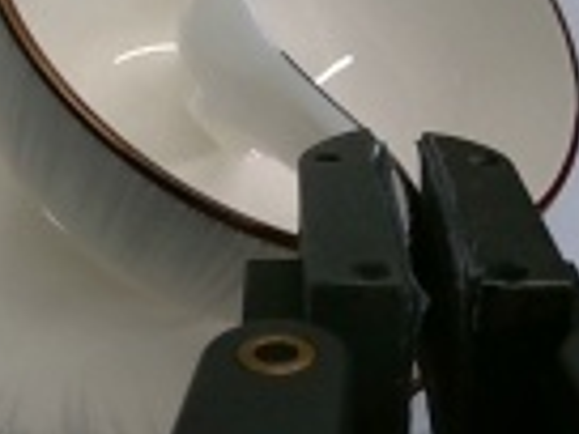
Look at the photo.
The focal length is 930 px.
Point (444,61) has a depth from the camera of 195 mm.
In camera coordinates, point (44,65) has a depth of 131 mm.
By my estimate, point (334,163) is 110 mm from the camera.
The distance from point (334,363) to point (87,240) is 86 mm.
Measured in 3D, the distance from point (223,389) to point (444,61) is 139 mm.
As the crow flies, point (44,65) to point (2,355) is 67 mm.
